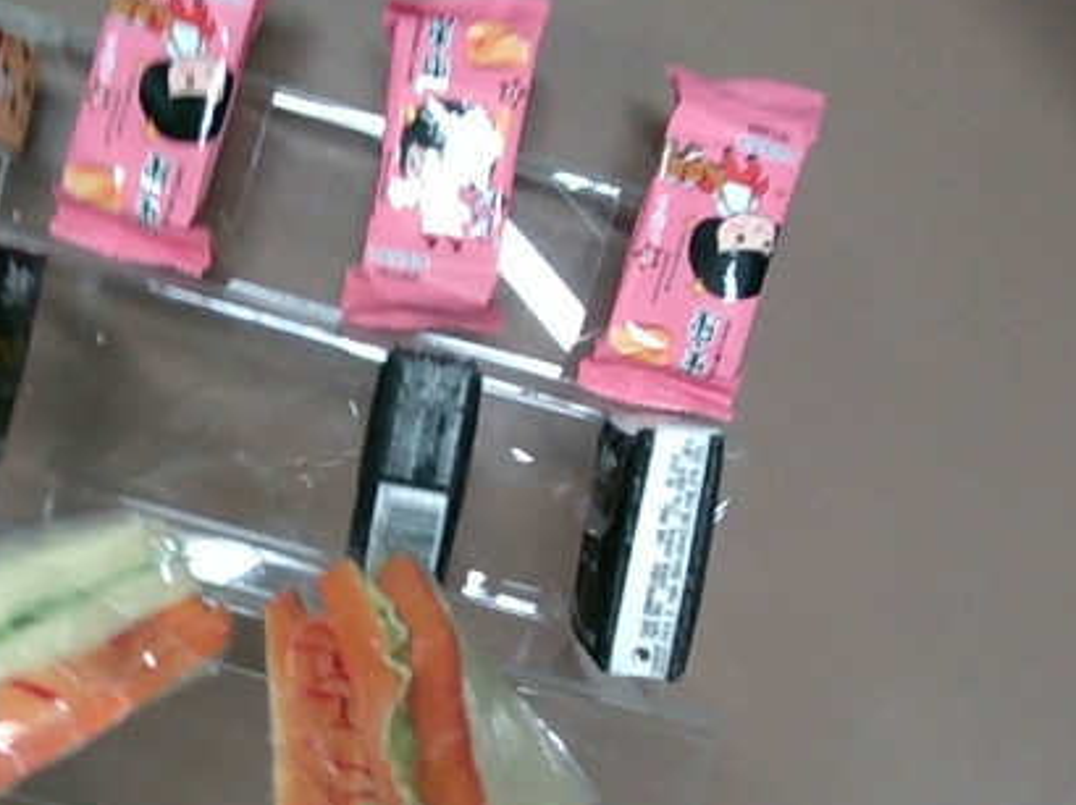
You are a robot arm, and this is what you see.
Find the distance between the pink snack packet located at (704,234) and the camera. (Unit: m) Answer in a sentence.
It's about 0.352 metres away.
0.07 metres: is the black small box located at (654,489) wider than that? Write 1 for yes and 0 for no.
0
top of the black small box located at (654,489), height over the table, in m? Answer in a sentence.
It reaches 0.145 metres.
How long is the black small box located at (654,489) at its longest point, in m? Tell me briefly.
Roughly 0.075 metres.
